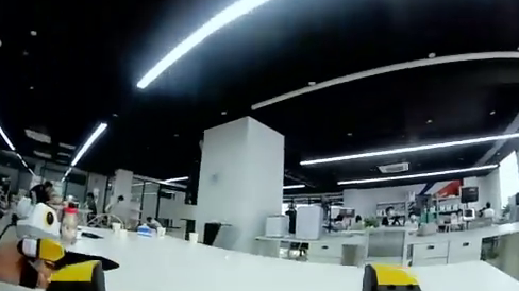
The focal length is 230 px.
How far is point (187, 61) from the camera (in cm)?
245.5
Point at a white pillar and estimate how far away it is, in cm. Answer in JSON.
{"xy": [244, 151], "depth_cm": 336.9}
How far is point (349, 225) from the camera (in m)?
4.755
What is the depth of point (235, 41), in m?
2.134
